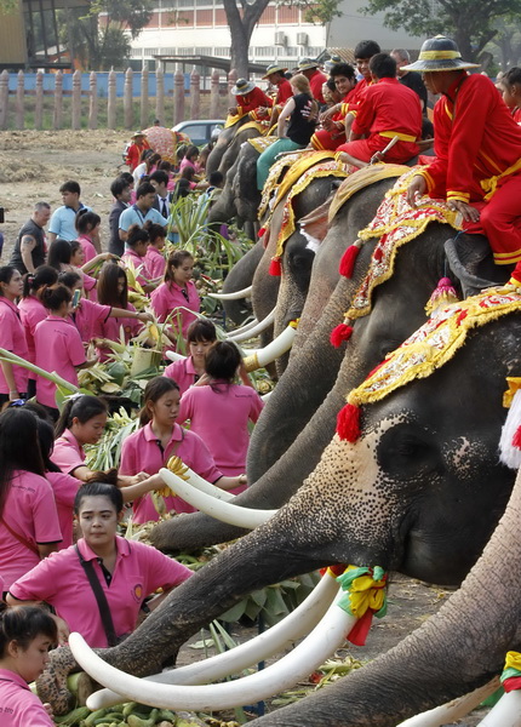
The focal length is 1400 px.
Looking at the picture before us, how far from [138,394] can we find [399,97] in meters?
2.46

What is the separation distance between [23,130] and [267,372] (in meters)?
34.1

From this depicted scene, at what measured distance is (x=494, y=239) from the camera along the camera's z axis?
566 cm

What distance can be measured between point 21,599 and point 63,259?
19.2 feet

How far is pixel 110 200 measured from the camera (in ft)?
88.1

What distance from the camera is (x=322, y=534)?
4195mm

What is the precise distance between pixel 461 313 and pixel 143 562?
1594 millimetres

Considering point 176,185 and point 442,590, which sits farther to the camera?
point 176,185

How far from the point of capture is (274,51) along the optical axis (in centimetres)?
6234

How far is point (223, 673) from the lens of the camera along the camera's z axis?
13.9ft

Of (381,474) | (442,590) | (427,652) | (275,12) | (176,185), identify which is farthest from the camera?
(275,12)

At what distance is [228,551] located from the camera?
4.34 meters

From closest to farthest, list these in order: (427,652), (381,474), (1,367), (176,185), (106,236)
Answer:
(427,652) < (381,474) < (1,367) < (176,185) < (106,236)

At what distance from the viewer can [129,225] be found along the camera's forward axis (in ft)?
44.8

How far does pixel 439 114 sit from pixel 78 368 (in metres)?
3.42

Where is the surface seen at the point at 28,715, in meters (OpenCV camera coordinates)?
(-0.64, 0.98, 3.88)

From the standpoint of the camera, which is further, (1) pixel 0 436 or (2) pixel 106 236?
(2) pixel 106 236

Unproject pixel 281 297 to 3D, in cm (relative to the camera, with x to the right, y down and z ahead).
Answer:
(13, -40, 845)

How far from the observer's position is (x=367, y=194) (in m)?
7.14

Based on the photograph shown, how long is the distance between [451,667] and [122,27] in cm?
7320

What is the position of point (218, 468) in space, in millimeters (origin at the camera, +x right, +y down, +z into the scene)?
(-210, 527, 7031)

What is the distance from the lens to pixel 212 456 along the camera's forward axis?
701cm
